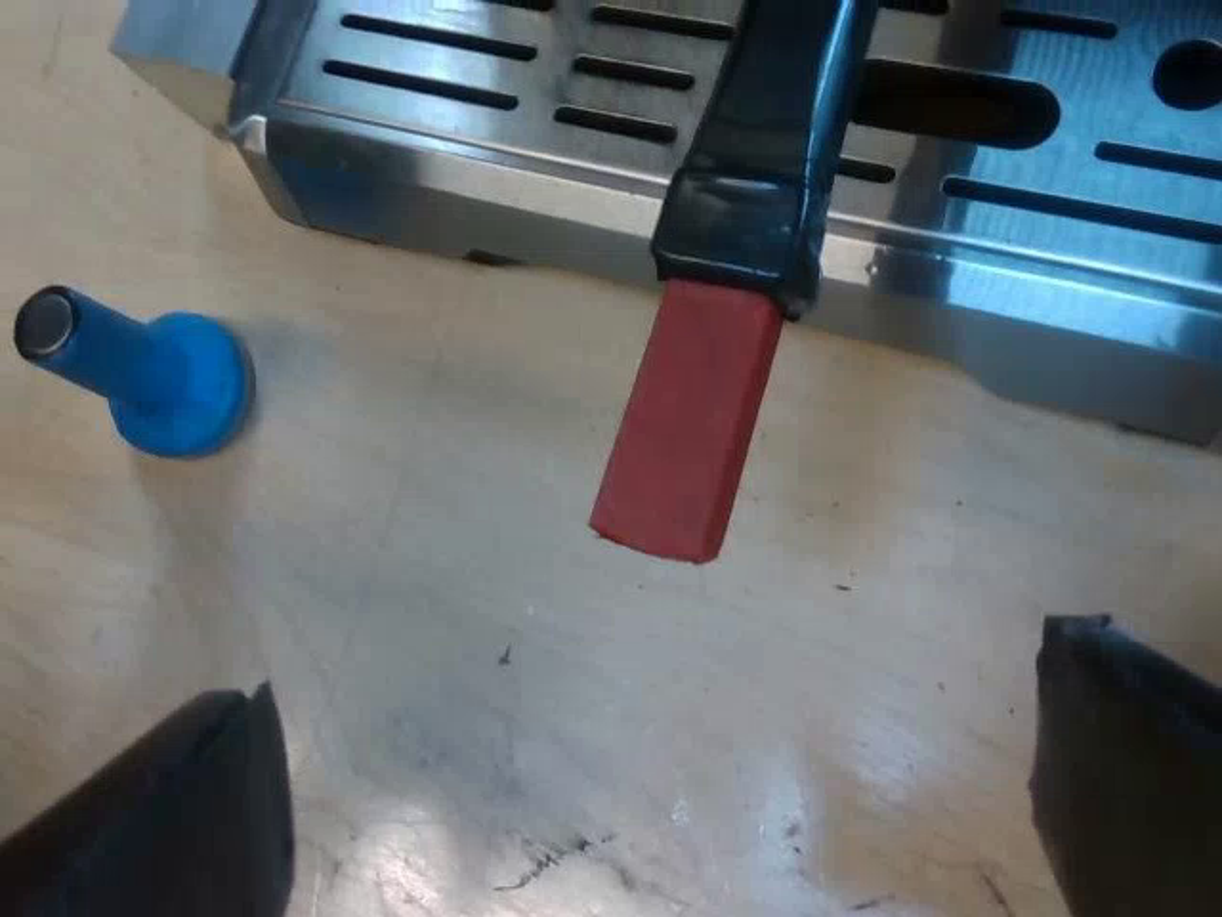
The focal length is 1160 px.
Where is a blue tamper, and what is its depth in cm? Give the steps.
Pixel: (163, 373)
Opposite edges: (18, 352), (253, 400)
Span in the image = √((253 - 18)² + (400 - 352)²) = 240 px
Real span ≈ 7.5 cm
Distance from the camera = focal length × real span / span in the image = 1160 × 7.5 / 240 = 36.2 cm
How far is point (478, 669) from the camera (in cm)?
36.0
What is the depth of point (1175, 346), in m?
0.274
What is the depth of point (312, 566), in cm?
38.4
